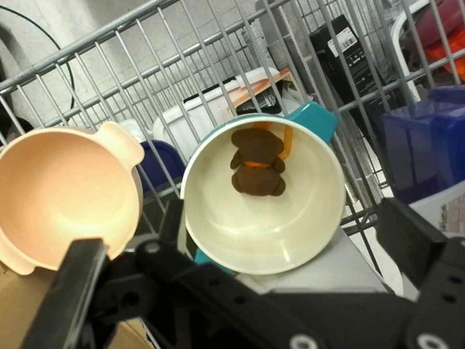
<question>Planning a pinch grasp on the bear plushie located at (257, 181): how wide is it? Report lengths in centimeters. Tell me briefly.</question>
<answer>To fit around the bear plushie located at (257, 181), the fingers should spread 4.4 centimeters.</answer>
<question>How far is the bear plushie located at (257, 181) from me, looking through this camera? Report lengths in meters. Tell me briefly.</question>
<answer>The range from the camera to the bear plushie located at (257, 181) is 0.295 meters.</answer>
